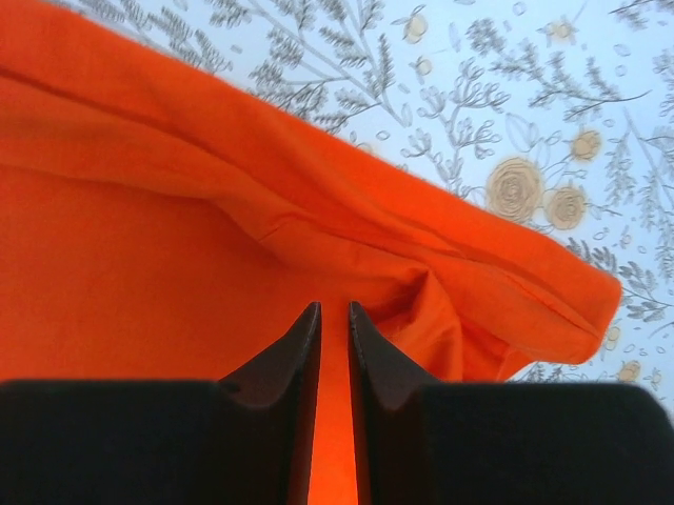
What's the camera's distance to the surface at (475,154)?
0.232 meters.
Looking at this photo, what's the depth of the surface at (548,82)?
0.235 meters.
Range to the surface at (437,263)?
0.214 meters.
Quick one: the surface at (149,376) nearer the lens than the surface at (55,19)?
No.
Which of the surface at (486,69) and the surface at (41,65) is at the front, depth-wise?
The surface at (41,65).
